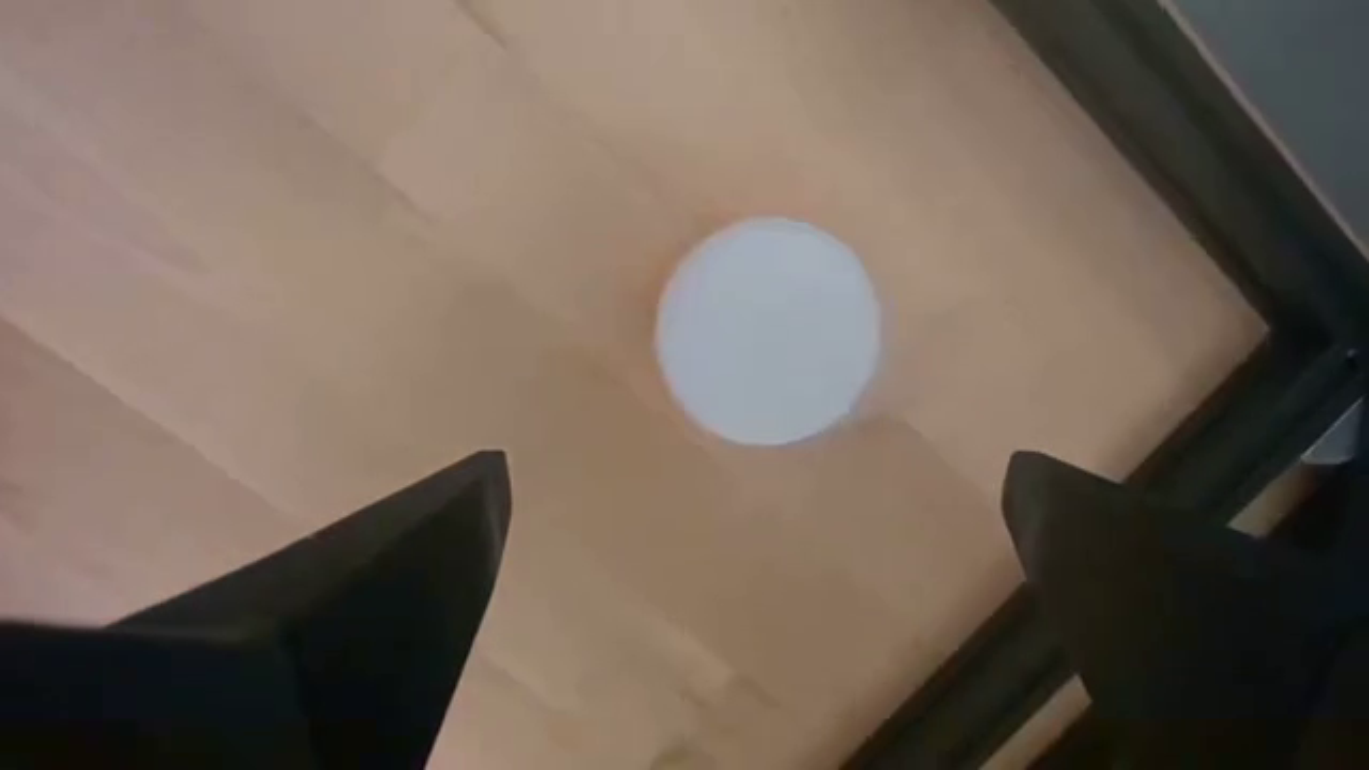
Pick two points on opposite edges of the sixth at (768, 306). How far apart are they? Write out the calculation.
Physical size ~ 4.5 cm
Endpoints: (768, 219), (768, 445)
Size in the image = 445 - 219 = 226 px
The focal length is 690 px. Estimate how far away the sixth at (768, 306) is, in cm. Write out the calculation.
Distance from the camera = focal length * physical size / size in the image = 690 * 4.5 / 226 = 13.7 cm
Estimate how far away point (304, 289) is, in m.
0.186
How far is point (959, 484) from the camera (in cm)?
21.5
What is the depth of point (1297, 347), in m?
0.211
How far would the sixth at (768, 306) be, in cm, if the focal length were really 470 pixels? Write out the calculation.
Distance from the camera = focal length * physical size / size in the image = 470 * 4.5 / 226 = 9.4 cm
